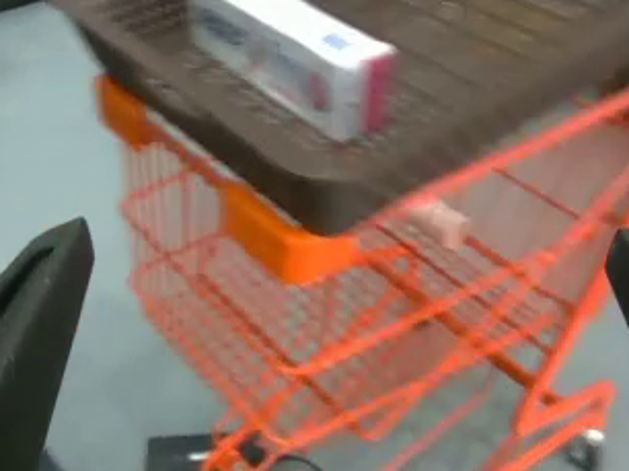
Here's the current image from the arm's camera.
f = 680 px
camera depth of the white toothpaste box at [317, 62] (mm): 420
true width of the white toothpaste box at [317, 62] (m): 0.064
